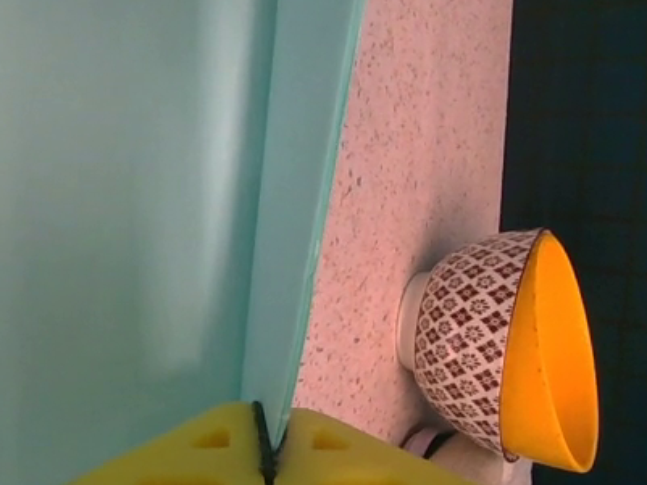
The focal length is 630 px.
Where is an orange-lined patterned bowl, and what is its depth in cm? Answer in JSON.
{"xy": [492, 337], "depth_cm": 27.0}
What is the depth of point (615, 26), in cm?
43.3
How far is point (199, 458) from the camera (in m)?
0.073
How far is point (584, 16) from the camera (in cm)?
44.3
